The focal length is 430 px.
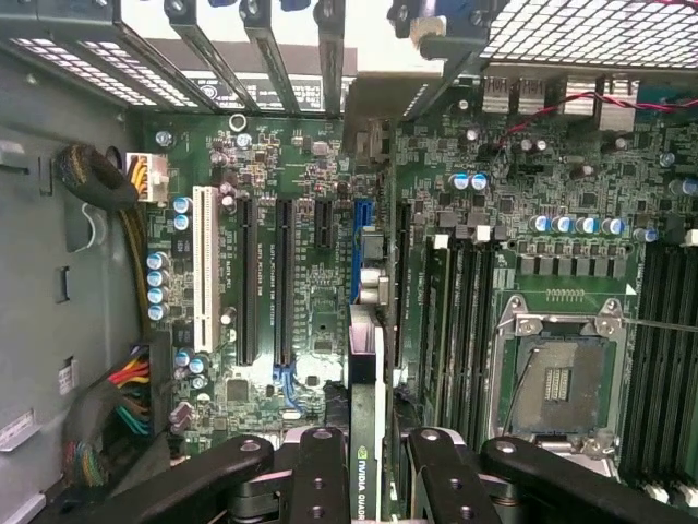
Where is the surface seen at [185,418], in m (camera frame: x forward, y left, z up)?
(0.239, 0.091, -0.085)

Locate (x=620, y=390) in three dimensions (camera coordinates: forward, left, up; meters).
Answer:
(0.248, -0.158, -0.072)

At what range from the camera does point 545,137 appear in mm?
228

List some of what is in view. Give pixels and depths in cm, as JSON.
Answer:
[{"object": "socket", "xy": [558, 382], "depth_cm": 24.6}, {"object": "motherboard", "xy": [316, 295], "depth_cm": 23.6}, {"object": "gpu", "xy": [369, 393], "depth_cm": 13.0}]

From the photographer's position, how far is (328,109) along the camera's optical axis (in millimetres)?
212

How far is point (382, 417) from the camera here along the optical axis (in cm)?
13.0

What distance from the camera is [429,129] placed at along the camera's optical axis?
0.745 feet

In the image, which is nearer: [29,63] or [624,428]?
[29,63]

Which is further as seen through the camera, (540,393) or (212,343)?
(540,393)

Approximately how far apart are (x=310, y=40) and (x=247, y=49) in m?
0.022

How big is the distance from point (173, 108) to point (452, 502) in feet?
0.692

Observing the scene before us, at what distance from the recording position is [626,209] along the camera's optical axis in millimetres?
235

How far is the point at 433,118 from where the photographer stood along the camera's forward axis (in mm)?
226

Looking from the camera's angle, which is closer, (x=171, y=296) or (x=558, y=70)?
(x=558, y=70)

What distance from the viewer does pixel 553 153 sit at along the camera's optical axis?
0.755ft

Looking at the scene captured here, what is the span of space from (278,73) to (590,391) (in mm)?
236

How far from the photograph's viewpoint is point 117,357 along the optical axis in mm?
214

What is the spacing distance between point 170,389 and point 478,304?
175 mm
